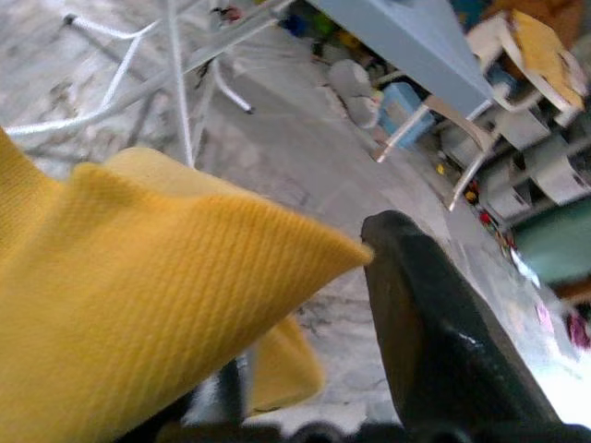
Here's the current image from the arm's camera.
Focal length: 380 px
pixel 23,18 z-depth (centimeters) = 95.6
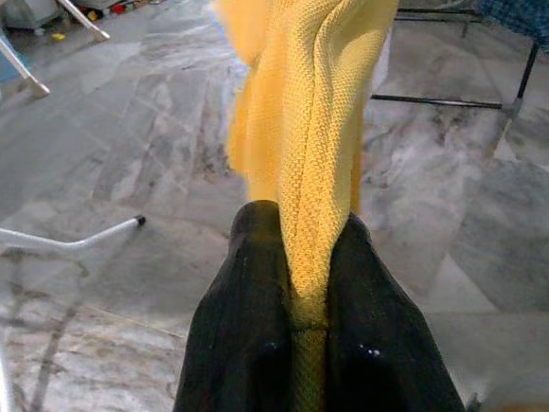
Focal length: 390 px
the yellow cloth near 318,162 z-depth (centimeters) = 7.2
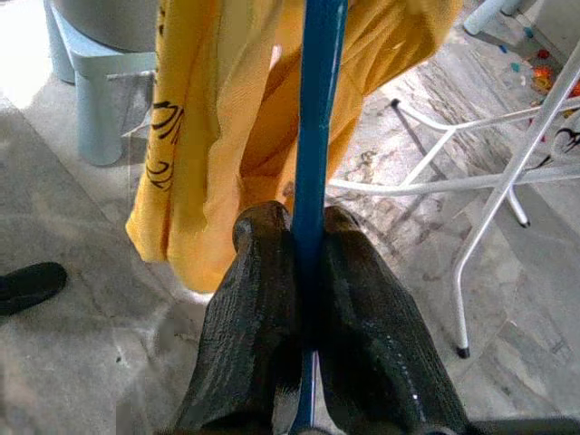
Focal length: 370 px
pixel 439,258 z-depth (centimeters) = 99.2
